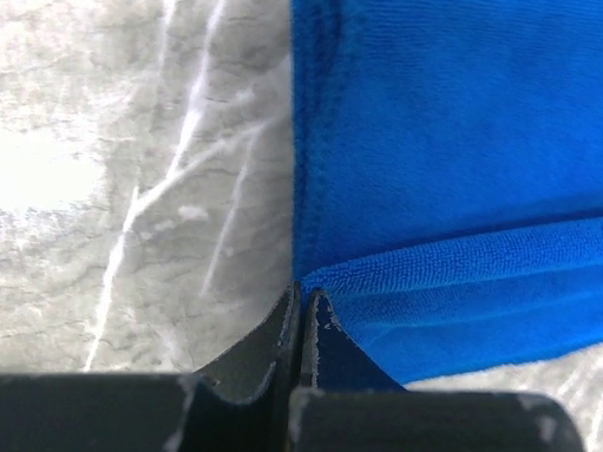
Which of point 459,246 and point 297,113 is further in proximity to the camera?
point 459,246

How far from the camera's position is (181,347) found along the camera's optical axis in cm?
16.8

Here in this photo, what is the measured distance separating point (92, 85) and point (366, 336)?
0.124m

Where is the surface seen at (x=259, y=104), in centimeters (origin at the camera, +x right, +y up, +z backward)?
(-1.3, 3.7, -14.3)

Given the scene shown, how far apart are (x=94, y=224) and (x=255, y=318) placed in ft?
0.209

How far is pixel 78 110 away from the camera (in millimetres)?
131

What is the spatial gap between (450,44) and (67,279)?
0.141 m

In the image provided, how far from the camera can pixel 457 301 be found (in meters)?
0.179

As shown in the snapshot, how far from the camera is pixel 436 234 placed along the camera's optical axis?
170mm

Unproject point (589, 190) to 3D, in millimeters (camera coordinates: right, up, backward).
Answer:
(116, 14, -179)

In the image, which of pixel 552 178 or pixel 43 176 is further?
pixel 552 178

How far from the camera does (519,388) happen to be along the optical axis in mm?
228

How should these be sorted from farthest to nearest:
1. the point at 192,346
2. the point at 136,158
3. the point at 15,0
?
the point at 192,346
the point at 136,158
the point at 15,0

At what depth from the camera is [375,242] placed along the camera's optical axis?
166mm

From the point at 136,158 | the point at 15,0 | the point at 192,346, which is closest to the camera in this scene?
the point at 15,0

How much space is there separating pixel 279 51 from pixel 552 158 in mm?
109

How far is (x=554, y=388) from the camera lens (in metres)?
0.236

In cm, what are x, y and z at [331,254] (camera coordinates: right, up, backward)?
(1.1, -1.0, -16.4)

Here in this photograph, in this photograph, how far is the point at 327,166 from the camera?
15.2 centimetres

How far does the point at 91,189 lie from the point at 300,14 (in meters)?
0.079

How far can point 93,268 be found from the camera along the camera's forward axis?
149mm

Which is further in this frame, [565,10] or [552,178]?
[552,178]
